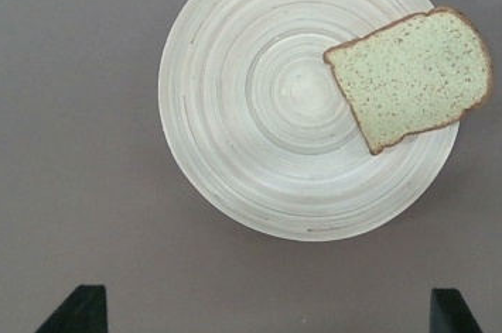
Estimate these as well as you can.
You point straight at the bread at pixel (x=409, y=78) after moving 108mm right and 44mm up.
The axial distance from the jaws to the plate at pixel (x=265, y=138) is 413mm.
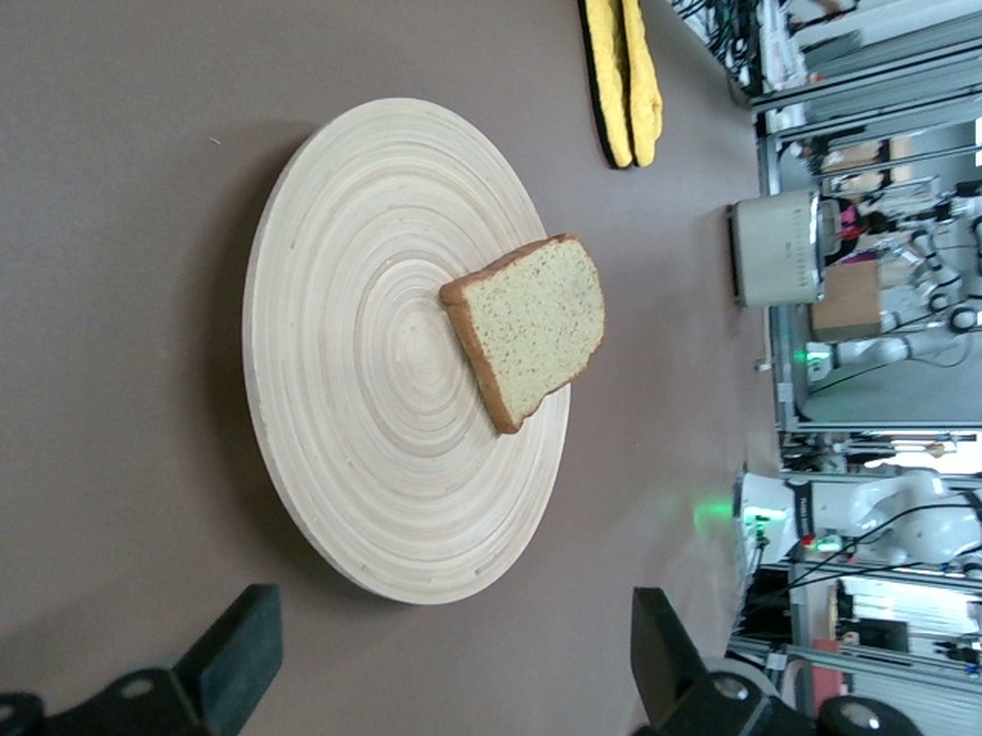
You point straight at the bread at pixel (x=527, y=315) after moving 33mm right and 82mm up.
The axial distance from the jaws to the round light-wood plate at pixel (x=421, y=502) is 199mm.
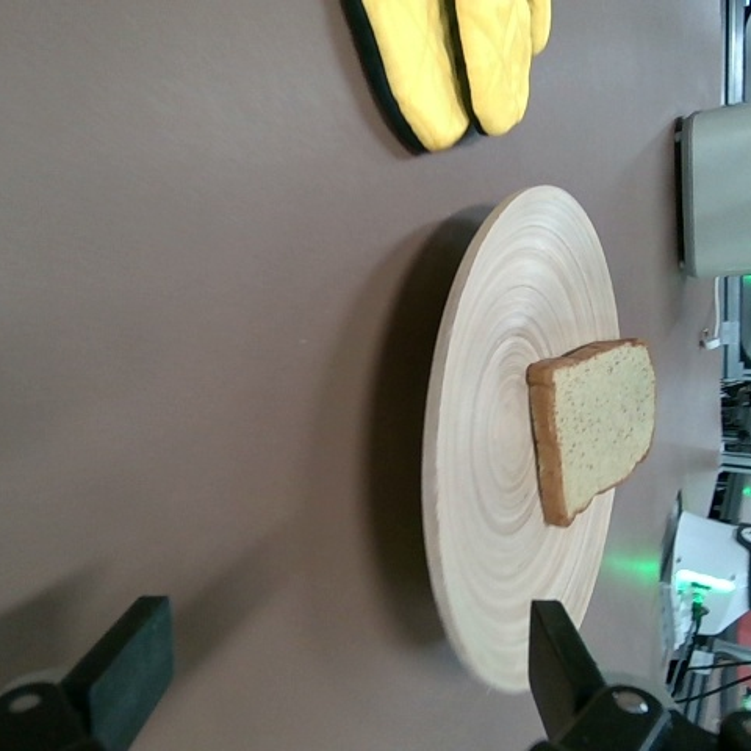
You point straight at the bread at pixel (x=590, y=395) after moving 146mm right and 31mm up.
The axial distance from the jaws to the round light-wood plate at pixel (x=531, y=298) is 216mm.
